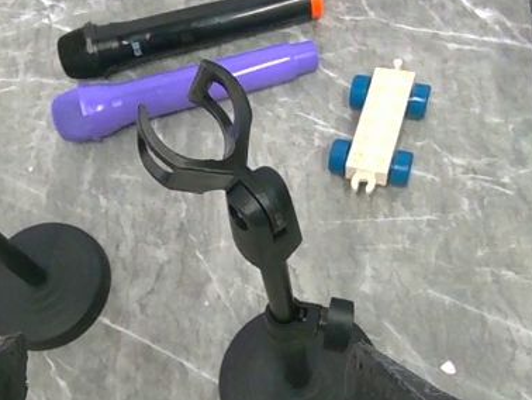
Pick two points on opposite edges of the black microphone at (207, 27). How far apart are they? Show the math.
Real size ≈ 24.2 cm
Edges: (59, 57), (323, 5)
Size in pixels = √((323 − 59)² + (57 − 5)²) = 269 px
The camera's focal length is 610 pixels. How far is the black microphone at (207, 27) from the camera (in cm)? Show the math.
Distance = focal length × real size ÷ size in pixels = 610 × 24.2 ÷ 269 = 54.9 cm
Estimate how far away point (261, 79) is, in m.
0.524
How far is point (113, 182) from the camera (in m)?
0.536
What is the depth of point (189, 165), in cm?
21.6
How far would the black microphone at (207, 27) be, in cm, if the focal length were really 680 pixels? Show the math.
Distance = focal length × real size ÷ size in pixels = 680 × 24.2 ÷ 269 = 61.2 cm
